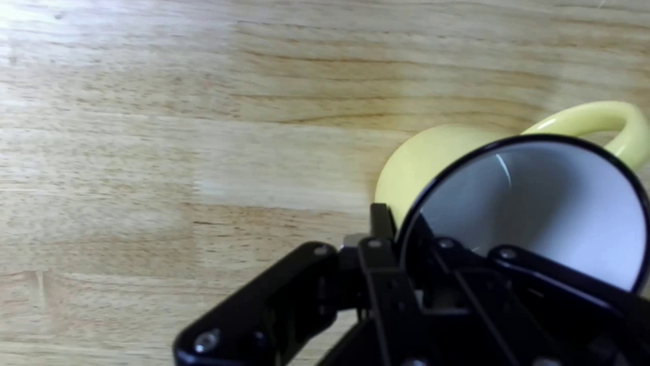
distance camera to the spot at pixel (76, 104):
8.0 in
distance camera to the spot at pixel (555, 242):
6.8 in
depth to the spot at pixel (519, 250):
4.8 in
distance between the spot at pixel (257, 315) and the spot at pixel (519, 250):
3.4 in
